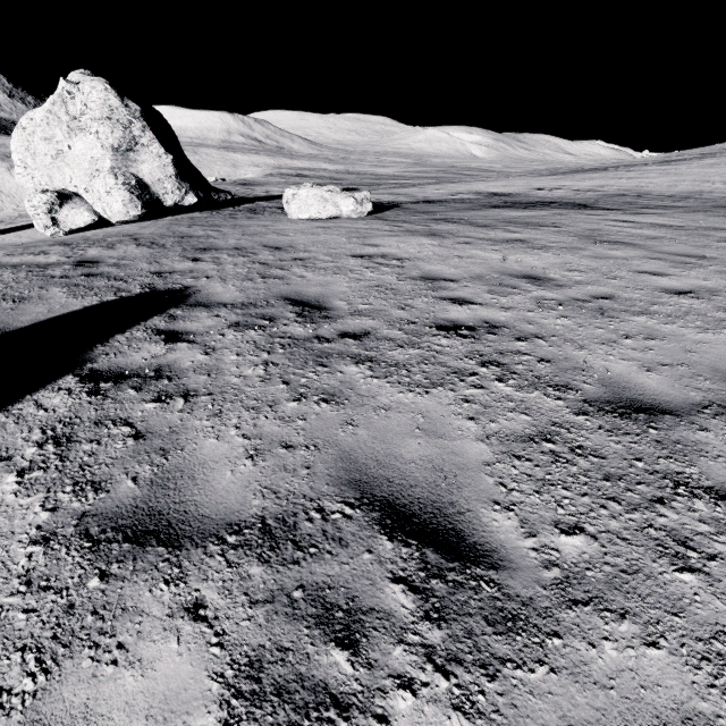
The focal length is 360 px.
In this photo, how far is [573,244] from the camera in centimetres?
882

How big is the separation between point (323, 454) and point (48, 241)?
16.4 metres

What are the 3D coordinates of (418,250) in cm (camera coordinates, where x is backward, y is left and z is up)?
(-864, -131, 269)

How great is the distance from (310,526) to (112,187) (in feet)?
57.1

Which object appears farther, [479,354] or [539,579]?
[479,354]

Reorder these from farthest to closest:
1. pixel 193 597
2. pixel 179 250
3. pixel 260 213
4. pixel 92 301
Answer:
pixel 260 213 > pixel 179 250 > pixel 92 301 > pixel 193 597

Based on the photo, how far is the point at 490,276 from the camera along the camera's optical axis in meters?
6.83

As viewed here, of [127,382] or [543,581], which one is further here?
[127,382]

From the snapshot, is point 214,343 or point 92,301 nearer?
point 214,343

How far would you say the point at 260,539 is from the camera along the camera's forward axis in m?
2.22

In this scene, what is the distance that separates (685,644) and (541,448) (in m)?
1.34

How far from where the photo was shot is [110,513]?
2.37m

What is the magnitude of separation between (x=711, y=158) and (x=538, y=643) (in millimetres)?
37869

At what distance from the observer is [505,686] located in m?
1.62

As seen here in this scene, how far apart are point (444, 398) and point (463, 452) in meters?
0.72

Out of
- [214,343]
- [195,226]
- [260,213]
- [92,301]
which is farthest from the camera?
[260,213]

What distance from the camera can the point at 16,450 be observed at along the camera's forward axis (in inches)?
113

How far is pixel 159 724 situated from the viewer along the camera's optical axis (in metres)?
1.51

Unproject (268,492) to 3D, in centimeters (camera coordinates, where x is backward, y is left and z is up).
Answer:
(-253, 66, -90)

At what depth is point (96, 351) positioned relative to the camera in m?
4.32

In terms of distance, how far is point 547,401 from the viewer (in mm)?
3455

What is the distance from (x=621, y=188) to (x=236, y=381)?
22029 mm

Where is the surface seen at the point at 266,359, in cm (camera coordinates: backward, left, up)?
(-417, 111, 5)
